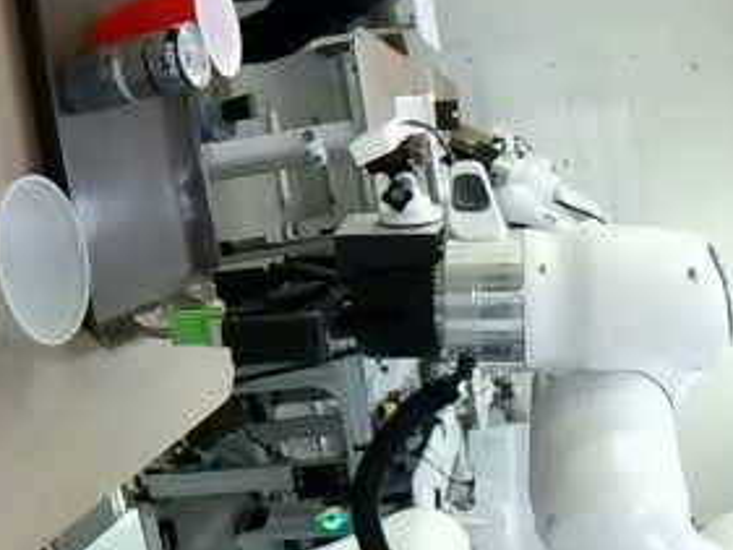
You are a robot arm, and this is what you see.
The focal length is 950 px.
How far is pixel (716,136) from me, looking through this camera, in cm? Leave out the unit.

433.0

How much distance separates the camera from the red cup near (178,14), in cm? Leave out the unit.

75.3

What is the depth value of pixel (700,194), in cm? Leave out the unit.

435.9

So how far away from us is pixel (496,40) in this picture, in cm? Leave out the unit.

445.6

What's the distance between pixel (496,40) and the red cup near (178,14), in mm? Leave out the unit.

3896

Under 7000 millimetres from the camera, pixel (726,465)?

yes

